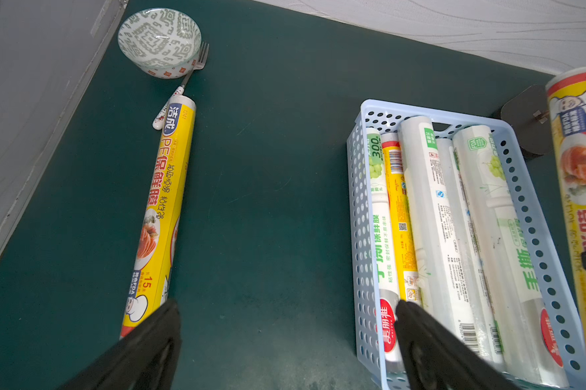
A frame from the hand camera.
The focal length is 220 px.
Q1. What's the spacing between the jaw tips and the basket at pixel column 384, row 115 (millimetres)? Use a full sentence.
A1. The basket at pixel column 384, row 115 lies roughly 322 mm from the fingertips.

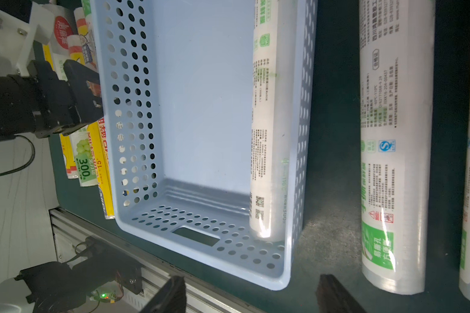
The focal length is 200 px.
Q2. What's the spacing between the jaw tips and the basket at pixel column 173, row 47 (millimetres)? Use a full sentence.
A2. The basket at pixel column 173, row 47 lies roughly 315 mm from the fingertips.

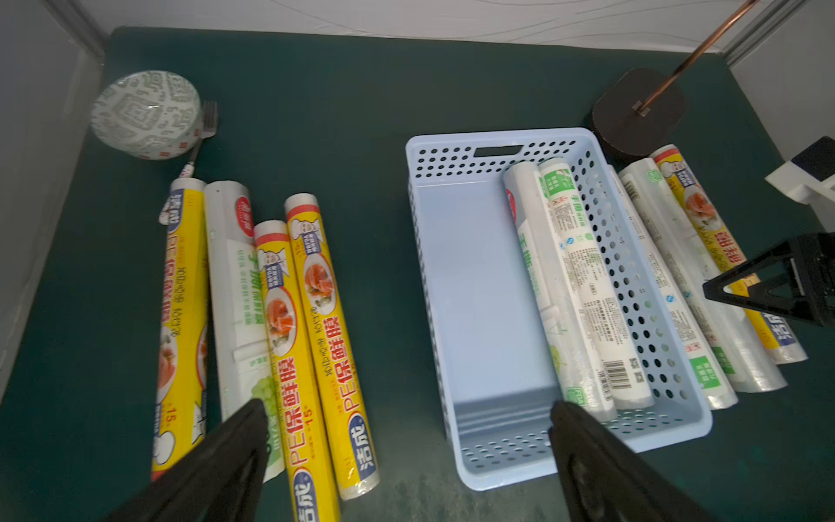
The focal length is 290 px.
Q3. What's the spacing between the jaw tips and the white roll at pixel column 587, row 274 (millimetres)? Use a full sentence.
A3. The white roll at pixel column 587, row 274 lies roughly 325 mm from the fingertips.

